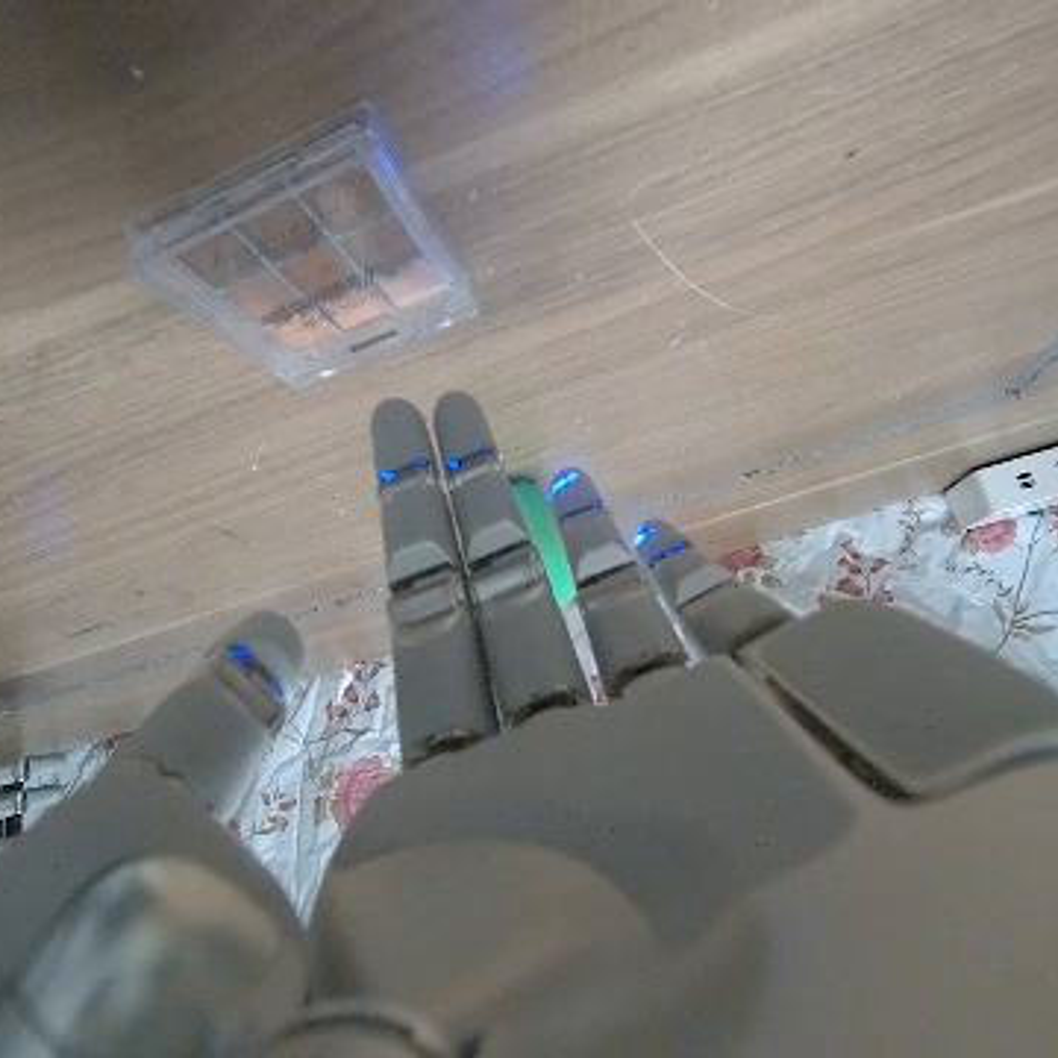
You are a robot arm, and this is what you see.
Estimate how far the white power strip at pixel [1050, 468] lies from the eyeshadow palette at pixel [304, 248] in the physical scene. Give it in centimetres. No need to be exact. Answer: 73
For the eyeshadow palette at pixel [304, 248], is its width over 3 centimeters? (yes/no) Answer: Yes.
